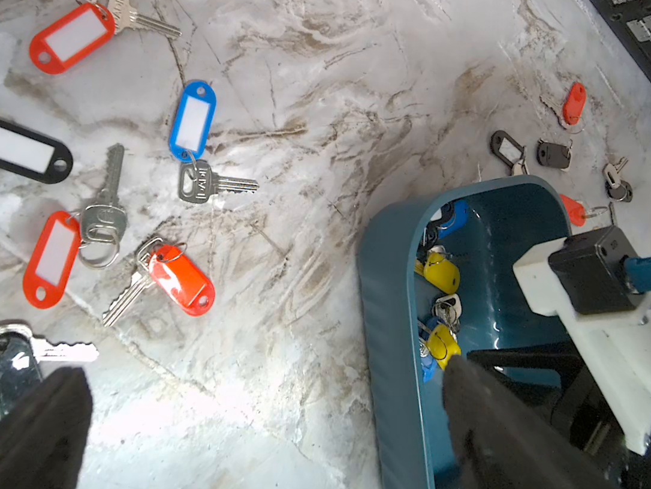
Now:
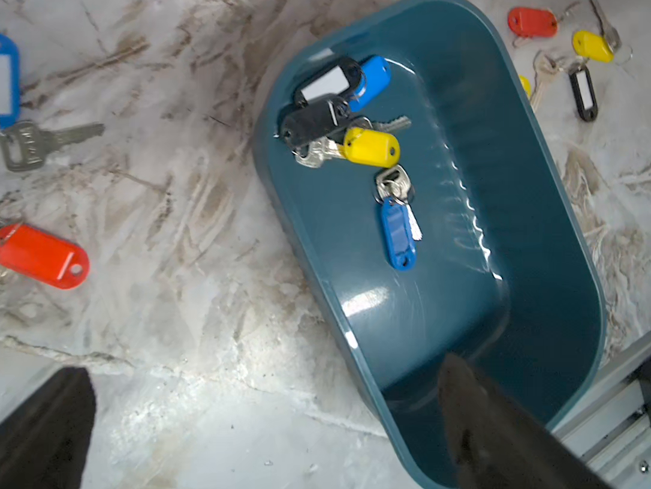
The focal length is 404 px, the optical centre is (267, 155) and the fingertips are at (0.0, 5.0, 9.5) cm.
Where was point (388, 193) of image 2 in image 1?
[443, 316]
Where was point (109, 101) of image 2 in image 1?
[267, 166]
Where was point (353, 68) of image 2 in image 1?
[447, 205]
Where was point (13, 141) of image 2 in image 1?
[190, 174]
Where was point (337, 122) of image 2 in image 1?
[425, 244]
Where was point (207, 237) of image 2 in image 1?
[304, 306]
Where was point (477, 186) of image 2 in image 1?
[508, 332]
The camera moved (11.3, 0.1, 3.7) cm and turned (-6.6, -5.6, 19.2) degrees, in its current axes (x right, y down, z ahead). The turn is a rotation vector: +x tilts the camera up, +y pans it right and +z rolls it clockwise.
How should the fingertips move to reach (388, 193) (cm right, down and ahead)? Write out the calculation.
Match in image 1: (443, 316)
Lens distortion: small
With the camera's turn undone = (443, 316) rotated by (6.6, 5.6, -19.2) degrees = (523, 198)
Disparity in x = 523 − 388 = 135 px
Pixels from centre = 523 − 267 = 256 px
Depth = (focal length × move right − pixels from centre × move ahead) / disparity = (404 × 11.3 − 256 × 3.7) / 135 = (4565.2 − 947.2) / 135 = 3618 / 135 = 26.8 cm
Right of the camera = (x − centre x) × depth / focal length = (388 − 267) × 26.8 / 404 = 8.0 cm
Down from the camera = (y − centre y) × depth / focal length = (193 − 155) × 26.8 / 404 = 2.5 cm
Offset = (right, down, depth) − fingertips = (8.0, 2.5, 26.8) − (0.0, 5.0, 9.5) = (8.0, -2.5, 17.3) cm
Is that point where the fingertips would close? no
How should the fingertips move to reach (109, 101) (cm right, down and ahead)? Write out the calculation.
Match in image 1: (267, 166)
Lens distortion: small
With the camera's turn undone = (267, 166) rotated by (6.6, 5.6, -19.2) degrees = (302, 113)
Disparity in x = 302 − 109 = 193 px
Pixels from centre = 302 − 267 = 35 px
Depth = (focal length × move right − pixels from centre × move ahead) / disparity = (404 × 11.3 − 35 × 3.7) / 193 = (4565.2 − 129.5) / 193 = 4435.7 / 193 = 23.0 cm
Right of the camera ≈ -9.0 cm
Down from the camera ≈ -2.9 cm
Offset = (right, down, depth) − fingertips = (-9.0, -2.9, 23.0) − (0.0, 5.0, 9.5) = (-9.0, -7.9, 13.5) cm
Is that point where the fingertips would close? no
